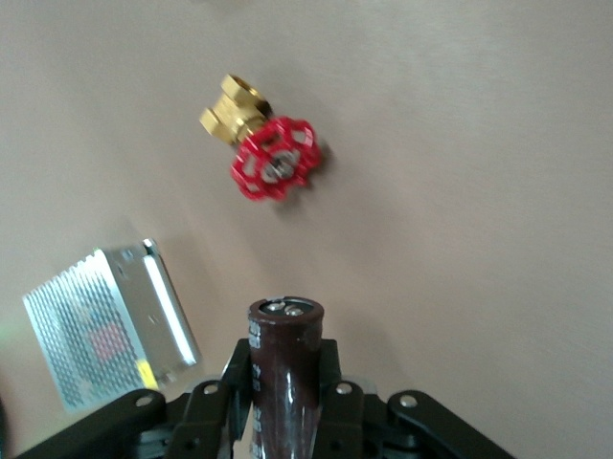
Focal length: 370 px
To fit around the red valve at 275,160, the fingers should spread 47 millimetres.
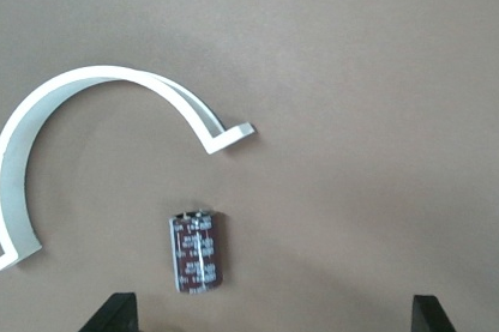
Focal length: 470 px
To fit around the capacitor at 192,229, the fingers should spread 28 millimetres.
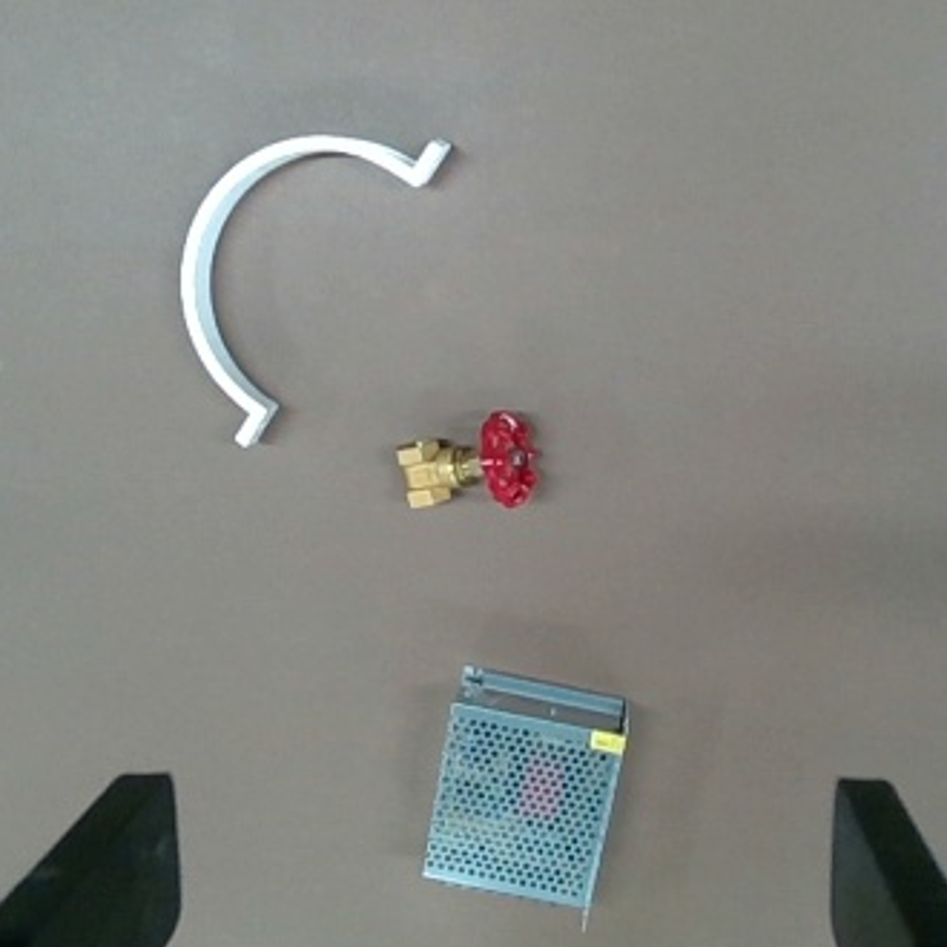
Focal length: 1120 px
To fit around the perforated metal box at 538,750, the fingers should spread 100 millimetres.
